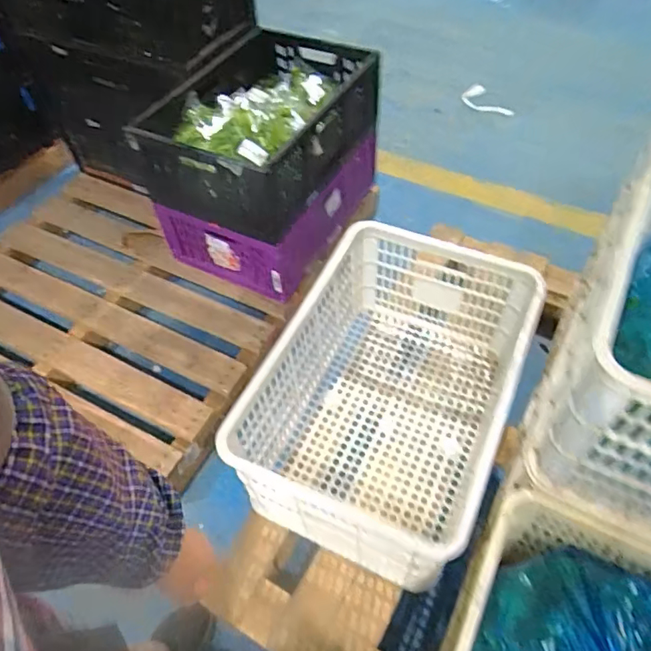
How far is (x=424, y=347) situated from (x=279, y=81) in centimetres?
89.1

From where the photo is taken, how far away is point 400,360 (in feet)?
4.170

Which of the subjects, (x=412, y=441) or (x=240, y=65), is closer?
(x=412, y=441)

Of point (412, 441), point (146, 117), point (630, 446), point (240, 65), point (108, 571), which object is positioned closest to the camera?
point (108, 571)

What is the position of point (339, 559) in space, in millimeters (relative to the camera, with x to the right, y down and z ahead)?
(27, 458, 1008)

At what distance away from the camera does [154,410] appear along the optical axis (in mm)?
1217

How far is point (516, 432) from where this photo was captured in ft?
3.788

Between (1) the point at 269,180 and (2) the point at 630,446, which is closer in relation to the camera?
(2) the point at 630,446

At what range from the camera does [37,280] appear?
1497 mm

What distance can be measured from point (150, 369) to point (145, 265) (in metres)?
0.331

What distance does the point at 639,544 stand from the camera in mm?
732

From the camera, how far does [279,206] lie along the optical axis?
124.8cm

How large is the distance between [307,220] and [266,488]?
0.749 meters

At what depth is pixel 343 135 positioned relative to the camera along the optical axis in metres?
1.395

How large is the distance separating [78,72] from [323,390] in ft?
3.862

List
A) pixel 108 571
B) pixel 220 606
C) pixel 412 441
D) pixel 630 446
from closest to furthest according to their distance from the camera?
pixel 108 571
pixel 630 446
pixel 220 606
pixel 412 441

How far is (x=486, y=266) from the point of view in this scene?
3.569ft

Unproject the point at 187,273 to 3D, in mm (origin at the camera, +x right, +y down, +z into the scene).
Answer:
(-404, -154, 1505)

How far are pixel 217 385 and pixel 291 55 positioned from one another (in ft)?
3.146

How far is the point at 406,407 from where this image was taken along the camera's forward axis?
1.199 meters

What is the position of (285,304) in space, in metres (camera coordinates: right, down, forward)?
(-0.109, -0.058, 1.409)

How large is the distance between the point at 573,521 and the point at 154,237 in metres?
1.297

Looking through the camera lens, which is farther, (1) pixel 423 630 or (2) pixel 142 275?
(2) pixel 142 275
